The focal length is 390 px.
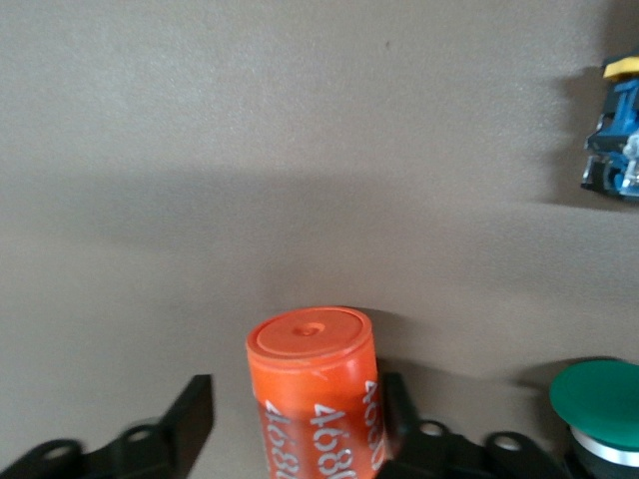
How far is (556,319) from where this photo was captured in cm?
14.4

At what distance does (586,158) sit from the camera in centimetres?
13.0

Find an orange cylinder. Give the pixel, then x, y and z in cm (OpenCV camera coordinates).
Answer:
(315, 390), at (-0.2, 4.5, 11.9)

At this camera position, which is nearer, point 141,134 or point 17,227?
point 141,134

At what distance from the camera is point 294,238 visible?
0.16m

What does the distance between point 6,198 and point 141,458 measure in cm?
15.3

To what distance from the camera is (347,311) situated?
0.15 m

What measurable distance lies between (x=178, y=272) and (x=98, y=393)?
85 millimetres

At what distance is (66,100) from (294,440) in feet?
0.55

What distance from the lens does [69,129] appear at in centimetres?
16.8

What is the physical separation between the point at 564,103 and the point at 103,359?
0.23 m

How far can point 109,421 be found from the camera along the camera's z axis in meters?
0.20

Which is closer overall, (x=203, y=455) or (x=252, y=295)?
(x=252, y=295)

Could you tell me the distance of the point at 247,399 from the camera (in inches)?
7.02

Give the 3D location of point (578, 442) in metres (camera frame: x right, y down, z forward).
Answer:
(0.087, 0.068, 0.131)

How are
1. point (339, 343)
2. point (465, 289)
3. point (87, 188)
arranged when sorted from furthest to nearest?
point (87, 188) → point (465, 289) → point (339, 343)

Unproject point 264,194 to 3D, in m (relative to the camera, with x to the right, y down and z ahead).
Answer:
(-0.024, -0.020, 0.156)

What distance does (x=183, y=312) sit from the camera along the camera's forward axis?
175 mm

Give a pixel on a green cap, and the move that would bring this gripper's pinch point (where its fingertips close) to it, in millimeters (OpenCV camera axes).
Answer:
(604, 404), offset (104, -9, -37)
